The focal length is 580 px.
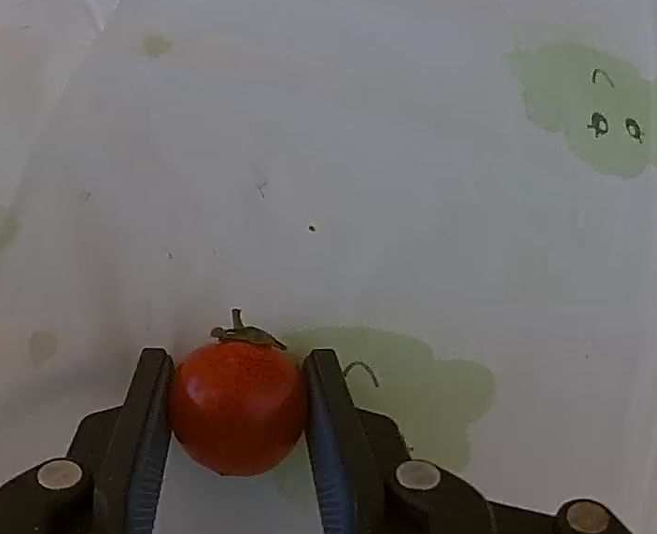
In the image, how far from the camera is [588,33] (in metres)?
0.166

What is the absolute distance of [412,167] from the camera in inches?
5.67

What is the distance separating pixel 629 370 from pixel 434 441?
0.062 metres

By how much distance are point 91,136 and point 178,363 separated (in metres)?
0.061

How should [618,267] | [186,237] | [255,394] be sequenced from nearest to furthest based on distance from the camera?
[255,394]
[186,237]
[618,267]

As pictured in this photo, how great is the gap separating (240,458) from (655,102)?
168 millimetres

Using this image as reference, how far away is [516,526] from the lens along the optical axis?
7.9 cm

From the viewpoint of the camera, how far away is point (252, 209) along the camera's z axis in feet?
0.441

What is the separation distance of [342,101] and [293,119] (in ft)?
0.047

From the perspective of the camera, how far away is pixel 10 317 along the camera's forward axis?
0.388ft

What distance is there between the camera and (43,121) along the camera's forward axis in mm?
129

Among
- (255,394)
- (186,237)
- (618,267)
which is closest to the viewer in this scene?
(255,394)

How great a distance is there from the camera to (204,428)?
0.107 metres

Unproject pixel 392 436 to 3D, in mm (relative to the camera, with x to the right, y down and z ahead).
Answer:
(12, 30, 97)

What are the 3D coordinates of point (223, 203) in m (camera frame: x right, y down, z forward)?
(-0.025, -0.015, 0.133)

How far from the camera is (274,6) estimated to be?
147 millimetres

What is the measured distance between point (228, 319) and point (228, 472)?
0.035 meters

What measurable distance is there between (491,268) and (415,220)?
0.076 ft

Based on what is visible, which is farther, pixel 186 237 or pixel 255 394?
pixel 186 237

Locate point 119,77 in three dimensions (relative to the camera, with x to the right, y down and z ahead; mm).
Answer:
(-53, -49, 135)

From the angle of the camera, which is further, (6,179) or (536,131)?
(536,131)

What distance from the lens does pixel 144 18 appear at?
139 mm

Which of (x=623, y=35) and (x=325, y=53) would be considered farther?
(x=623, y=35)
